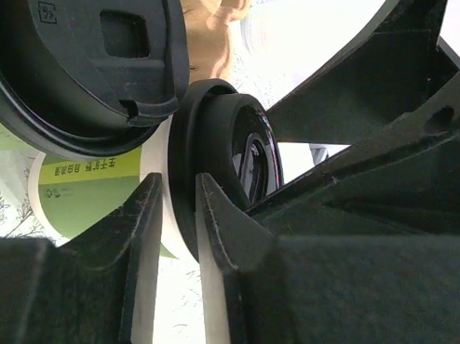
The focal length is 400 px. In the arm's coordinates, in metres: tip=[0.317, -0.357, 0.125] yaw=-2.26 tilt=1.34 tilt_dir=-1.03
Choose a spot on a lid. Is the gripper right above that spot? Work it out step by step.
Lid: at (226, 167)
Spot straight below the gripper: (179, 175)
Gap right in the image ≈ 0.011 m
Gap up in the image ≈ 0.004 m
Image right, in the arm's axes = (cos(yaw), sin(yaw)) = (cos(-2.26), sin(-2.26)) = (-0.636, -0.772)
Image up, in the arm's axes = (-sin(yaw), cos(yaw)) = (0.772, -0.636)
Move = gap right × image right + gap up × image up = 0.011 × (-0.636, -0.772) + 0.004 × (0.772, -0.636) = (-0.004, -0.011) m
Target = tip + move = (0.317, -0.357) + (-0.004, -0.011) = (0.313, -0.368) m
Distance to move = √((-0.004)² + (-0.011)²) = 0.012 m
Lined up (within 0.02 m)? 0.012 < 0.02, so yes
